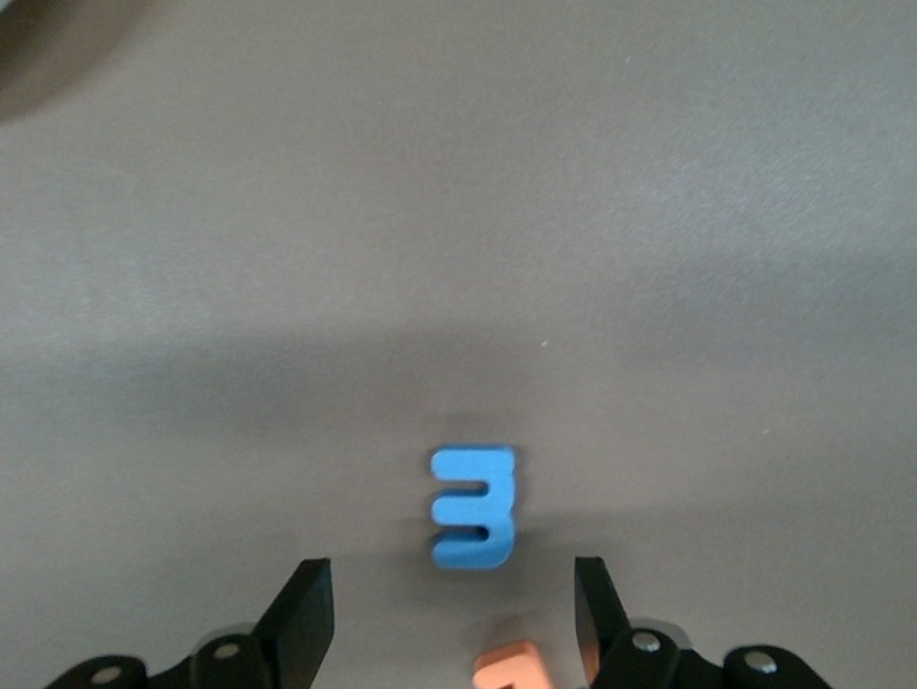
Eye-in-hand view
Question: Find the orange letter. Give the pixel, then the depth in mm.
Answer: (517, 683), 179 millimetres

